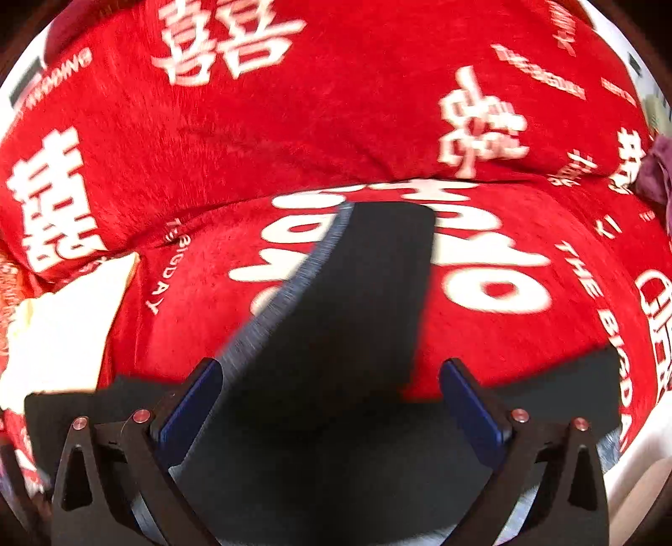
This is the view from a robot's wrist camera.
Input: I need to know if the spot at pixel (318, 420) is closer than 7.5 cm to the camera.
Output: No
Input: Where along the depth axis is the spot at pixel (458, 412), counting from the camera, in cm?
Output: 8.8 cm
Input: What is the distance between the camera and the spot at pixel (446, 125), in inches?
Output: 13.3 in
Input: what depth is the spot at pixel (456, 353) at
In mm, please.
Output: 208 mm
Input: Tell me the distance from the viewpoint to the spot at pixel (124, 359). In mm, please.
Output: 278 mm
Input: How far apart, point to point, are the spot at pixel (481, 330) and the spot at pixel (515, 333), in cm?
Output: 4.0 cm
